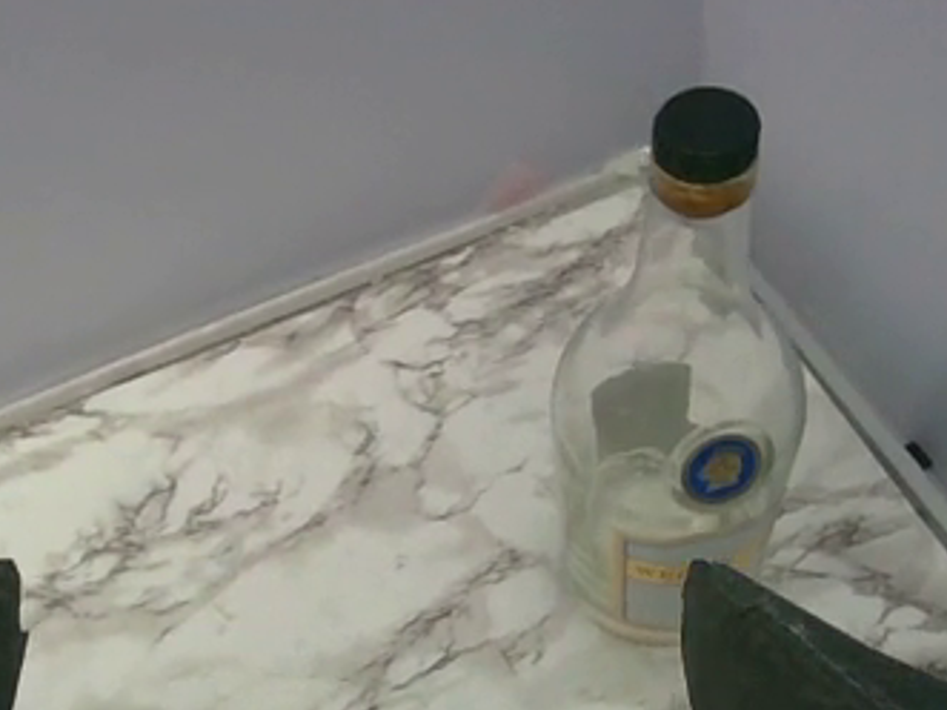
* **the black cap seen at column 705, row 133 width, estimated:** 2.7 centimeters.
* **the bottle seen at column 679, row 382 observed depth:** 35.5 centimeters.
